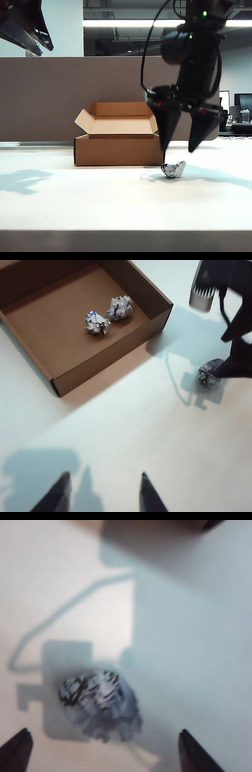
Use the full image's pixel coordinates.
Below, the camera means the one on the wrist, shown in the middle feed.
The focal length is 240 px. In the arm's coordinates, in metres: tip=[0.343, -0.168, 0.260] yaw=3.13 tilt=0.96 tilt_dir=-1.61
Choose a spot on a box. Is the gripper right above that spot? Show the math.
Box: at (108, 362)
Spot straight below the gripper: (112, 495)
Error right in the picture ≈ -0.014 m
Error up in the picture ≈ 0.179 m
Picture right, in the arm's axes = (cos(yaw), sin(yaw)) = (cos(3.13), sin(3.13)) = (-1.000, 0.012)
Picture up, in the arm's axes = (-sin(yaw), cos(yaw)) = (-0.012, -1.000)
Move = error right × picture right + error up × picture up = -0.014 × (-1.000, 0.012) + 0.179 × (-0.012, -1.000) = (0.012, -0.179) m
Target = tip + move = (0.343, -0.168) + (0.012, -0.179) = (0.355, -0.347) m
Distance to move = √(0.012² + (-0.179)²) = 0.179 m
Lined up (within 0.02 m)? 0.179 ≥ 0.02, so no
